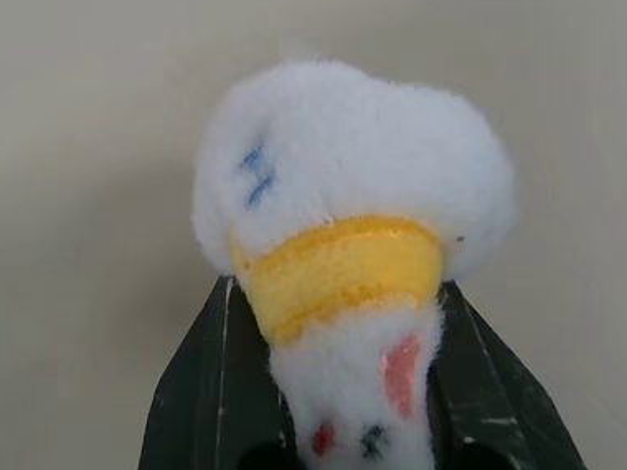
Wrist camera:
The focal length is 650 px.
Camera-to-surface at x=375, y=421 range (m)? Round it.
approx. 0.06 m
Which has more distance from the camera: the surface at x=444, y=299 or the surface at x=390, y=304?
the surface at x=444, y=299
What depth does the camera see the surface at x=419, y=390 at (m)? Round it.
approx. 0.07 m
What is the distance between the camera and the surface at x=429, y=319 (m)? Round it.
approx. 0.07 m
